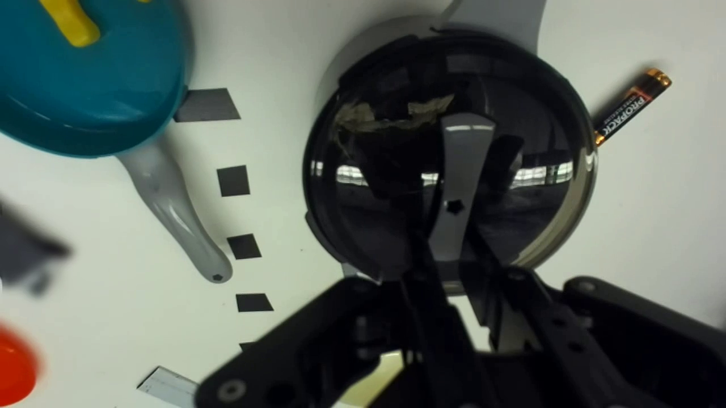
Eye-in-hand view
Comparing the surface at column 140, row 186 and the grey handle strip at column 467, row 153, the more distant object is the surface at column 140, row 186.
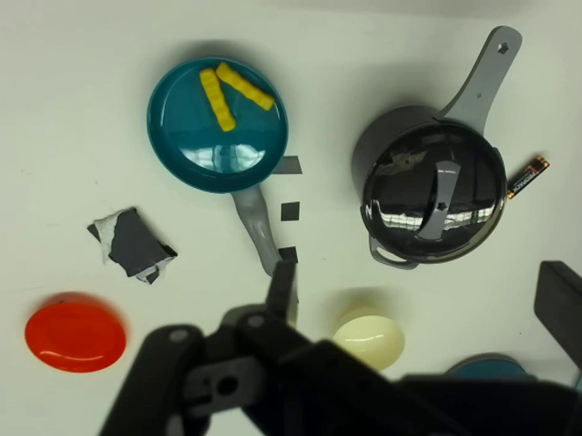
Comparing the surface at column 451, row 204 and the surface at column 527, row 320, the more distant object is the surface at column 527, row 320.
